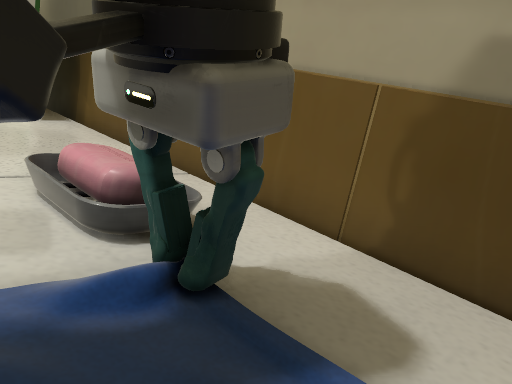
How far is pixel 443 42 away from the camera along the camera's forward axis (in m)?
0.285

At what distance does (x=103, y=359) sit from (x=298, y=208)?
24.1 centimetres

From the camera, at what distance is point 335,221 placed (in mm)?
343

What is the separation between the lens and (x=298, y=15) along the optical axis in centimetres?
36.3

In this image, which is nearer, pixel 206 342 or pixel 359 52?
pixel 206 342

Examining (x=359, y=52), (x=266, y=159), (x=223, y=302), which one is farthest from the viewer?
(x=266, y=159)

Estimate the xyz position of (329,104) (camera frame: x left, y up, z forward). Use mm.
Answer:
(-59, 70, 342)

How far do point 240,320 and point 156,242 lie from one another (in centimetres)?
5.6

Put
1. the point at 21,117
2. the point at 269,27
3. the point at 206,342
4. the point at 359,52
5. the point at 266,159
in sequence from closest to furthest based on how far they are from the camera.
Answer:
the point at 21,117 → the point at 269,27 → the point at 206,342 → the point at 359,52 → the point at 266,159

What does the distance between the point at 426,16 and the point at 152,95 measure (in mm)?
226

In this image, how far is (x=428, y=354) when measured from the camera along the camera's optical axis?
20.2 centimetres

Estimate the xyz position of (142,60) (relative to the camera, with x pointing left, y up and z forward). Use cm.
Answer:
(3.8, 4.4, 14.3)

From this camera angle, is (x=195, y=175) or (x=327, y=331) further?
(x=195, y=175)

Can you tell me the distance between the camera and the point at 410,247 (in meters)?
0.303

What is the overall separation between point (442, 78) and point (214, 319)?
0.220m

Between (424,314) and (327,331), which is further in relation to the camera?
(424,314)

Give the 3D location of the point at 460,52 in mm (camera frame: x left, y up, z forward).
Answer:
(-134, 91, 278)

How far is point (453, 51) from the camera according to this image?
281mm

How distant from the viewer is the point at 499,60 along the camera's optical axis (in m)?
0.263

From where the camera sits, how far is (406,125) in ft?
0.987

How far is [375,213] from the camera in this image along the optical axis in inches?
12.59

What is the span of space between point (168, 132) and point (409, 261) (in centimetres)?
21.9

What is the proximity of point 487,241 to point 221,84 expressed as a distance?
218mm
